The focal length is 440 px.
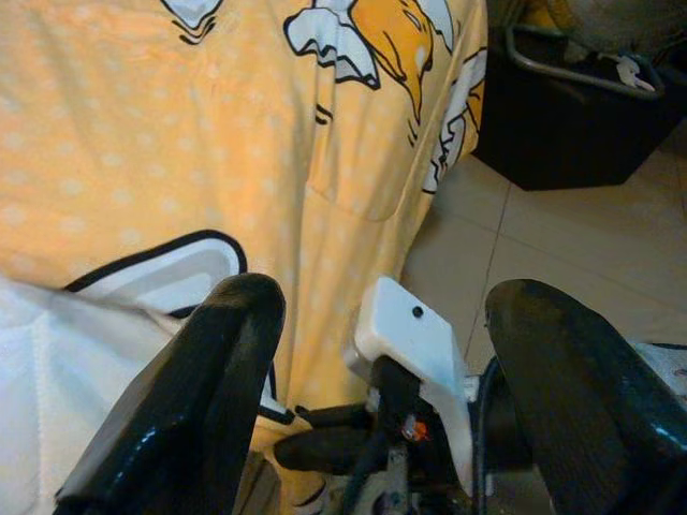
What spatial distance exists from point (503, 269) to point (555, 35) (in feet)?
2.035

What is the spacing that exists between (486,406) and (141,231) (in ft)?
0.699

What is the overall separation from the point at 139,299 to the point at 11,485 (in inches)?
3.95

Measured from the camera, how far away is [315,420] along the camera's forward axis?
246mm

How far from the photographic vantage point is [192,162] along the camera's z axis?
295 mm

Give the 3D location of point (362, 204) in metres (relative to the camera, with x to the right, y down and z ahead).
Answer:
(0.011, -0.044, 0.361)

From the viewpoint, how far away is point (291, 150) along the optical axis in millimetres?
323

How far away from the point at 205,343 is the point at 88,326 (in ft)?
0.709

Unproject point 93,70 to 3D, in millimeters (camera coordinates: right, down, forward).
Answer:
(-179, -132, 303)

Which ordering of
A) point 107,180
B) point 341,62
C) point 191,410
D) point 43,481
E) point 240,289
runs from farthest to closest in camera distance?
1. point 341,62
2. point 107,180
3. point 43,481
4. point 240,289
5. point 191,410

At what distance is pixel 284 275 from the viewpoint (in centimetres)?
30.4

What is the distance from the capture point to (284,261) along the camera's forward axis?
12.20 inches

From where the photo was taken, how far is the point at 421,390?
0.184m

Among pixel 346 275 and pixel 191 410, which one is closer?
pixel 191 410

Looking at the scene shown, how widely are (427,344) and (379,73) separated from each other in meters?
0.341

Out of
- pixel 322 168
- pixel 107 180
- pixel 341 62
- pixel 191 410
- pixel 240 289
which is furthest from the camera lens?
pixel 341 62

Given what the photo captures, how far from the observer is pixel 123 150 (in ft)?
0.913

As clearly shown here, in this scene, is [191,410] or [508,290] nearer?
[191,410]

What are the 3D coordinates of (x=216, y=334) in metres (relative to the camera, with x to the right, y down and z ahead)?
(-0.022, 0.013, 0.072)

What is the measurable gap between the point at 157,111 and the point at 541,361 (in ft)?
1.010

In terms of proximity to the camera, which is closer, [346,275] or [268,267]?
[268,267]

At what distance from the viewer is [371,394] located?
18.0 cm

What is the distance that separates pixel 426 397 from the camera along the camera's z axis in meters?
0.185
